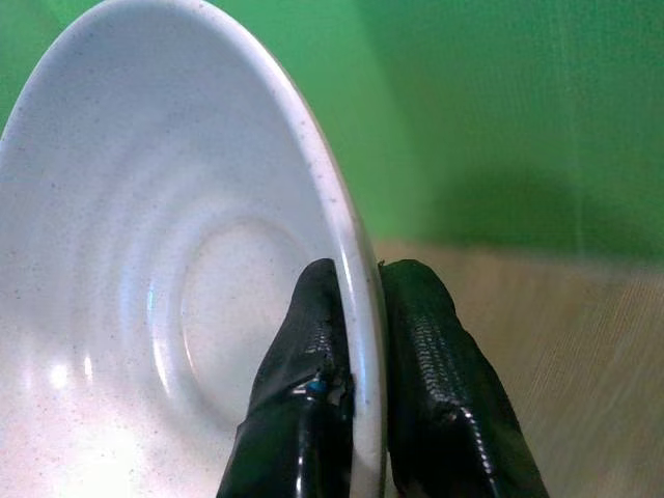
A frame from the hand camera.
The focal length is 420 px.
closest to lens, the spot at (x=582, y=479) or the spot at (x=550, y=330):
spot at (x=582, y=479)
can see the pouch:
No
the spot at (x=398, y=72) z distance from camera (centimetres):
21
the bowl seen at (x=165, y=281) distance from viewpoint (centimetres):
15
